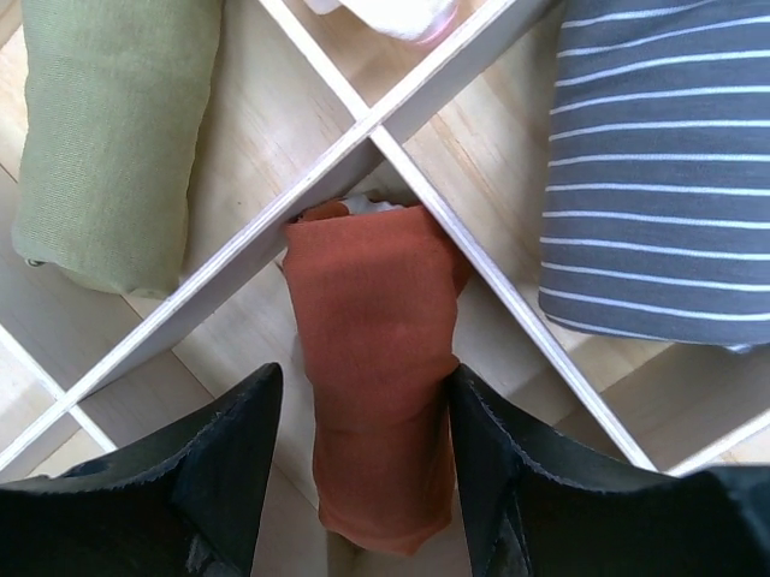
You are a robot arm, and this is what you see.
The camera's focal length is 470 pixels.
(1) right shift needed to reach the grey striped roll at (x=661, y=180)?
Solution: yes
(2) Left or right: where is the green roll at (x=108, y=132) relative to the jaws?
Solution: Left!
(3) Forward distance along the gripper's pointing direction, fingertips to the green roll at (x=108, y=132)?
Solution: Estimated 0.9 in.
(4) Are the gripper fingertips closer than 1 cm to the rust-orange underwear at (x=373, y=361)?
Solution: no
